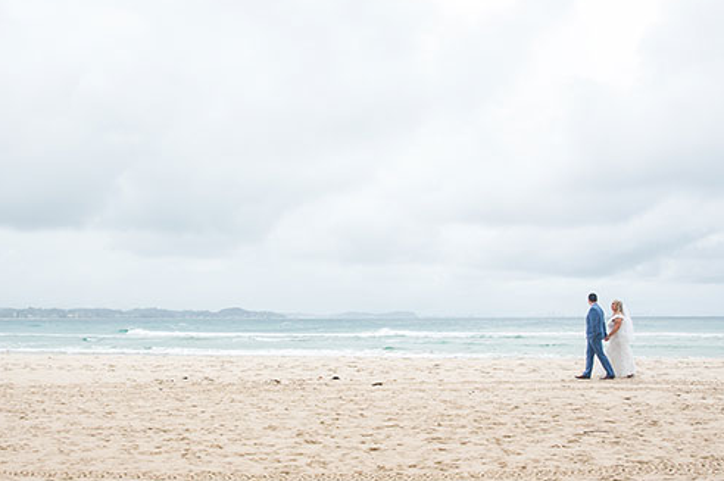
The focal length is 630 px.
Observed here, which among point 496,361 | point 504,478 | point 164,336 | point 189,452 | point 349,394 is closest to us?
point 504,478

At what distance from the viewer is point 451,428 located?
8.76 metres

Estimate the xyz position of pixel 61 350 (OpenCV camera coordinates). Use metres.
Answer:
(-13.81, 5.11, 28.05)

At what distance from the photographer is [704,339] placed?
133 feet

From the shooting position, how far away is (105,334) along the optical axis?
5164cm

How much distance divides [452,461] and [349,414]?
3311 millimetres

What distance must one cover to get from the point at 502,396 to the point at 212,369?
30.3 feet

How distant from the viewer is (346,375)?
1621 cm

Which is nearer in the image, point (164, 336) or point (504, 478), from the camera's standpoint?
point (504, 478)

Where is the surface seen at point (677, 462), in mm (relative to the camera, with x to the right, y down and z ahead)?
(3497, 2485, 6927)

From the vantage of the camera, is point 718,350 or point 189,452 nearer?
point 189,452

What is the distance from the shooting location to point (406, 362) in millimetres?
20504

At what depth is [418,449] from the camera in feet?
24.6

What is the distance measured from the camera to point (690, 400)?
1156 cm

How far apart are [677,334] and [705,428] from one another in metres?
43.2

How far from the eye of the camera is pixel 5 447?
7.43 meters

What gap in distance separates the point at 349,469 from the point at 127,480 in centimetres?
228

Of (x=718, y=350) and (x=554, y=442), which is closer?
(x=554, y=442)

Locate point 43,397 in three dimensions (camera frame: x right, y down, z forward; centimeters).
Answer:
(-617, 306, 1173)

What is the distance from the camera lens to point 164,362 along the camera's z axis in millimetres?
20473

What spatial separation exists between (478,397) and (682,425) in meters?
3.67

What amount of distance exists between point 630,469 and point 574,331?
52388 mm

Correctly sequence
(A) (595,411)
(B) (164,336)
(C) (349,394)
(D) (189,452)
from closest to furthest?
(D) (189,452)
(A) (595,411)
(C) (349,394)
(B) (164,336)
